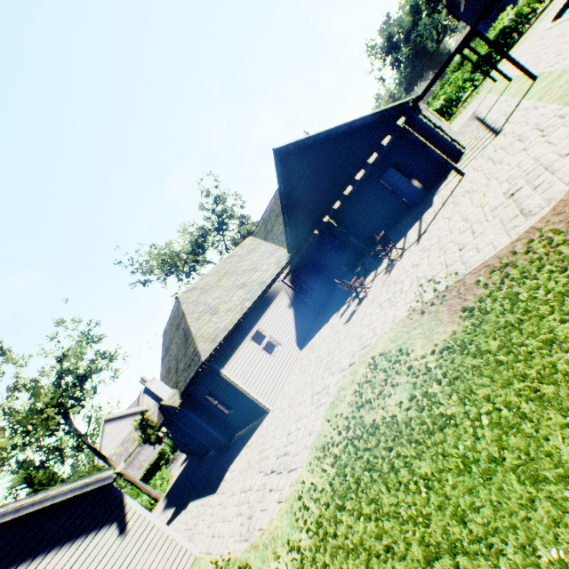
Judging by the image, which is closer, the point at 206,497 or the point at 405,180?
the point at 206,497

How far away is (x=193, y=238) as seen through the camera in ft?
127

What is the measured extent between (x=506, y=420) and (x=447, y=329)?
2.27 m

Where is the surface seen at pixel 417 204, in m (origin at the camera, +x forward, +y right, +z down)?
(14.05, 6.57, -3.93)

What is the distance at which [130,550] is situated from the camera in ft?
25.1

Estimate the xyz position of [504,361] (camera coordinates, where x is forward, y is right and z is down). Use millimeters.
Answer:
(3625, 2804, 980)

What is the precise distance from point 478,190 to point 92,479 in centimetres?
1360

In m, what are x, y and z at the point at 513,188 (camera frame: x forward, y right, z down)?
(6.64, 5.34, -2.25)

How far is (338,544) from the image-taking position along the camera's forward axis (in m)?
3.92

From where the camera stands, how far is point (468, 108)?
67.7 feet

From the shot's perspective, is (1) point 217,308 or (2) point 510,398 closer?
(2) point 510,398

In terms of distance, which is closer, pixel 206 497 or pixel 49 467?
pixel 206 497

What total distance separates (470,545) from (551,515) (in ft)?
2.52

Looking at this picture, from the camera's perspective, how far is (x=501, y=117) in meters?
11.5

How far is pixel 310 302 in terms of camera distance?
16.9 meters

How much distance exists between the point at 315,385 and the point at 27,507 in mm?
7919

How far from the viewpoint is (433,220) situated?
1016cm

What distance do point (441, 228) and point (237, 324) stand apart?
8.99m

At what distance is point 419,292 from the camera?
7.27 meters

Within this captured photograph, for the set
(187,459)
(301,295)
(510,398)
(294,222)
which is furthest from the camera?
(187,459)

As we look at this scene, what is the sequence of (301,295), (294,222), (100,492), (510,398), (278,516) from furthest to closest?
1. (294,222)
2. (301,295)
3. (100,492)
4. (278,516)
5. (510,398)

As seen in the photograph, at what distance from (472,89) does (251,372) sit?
3114 cm

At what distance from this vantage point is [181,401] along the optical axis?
45.8 feet
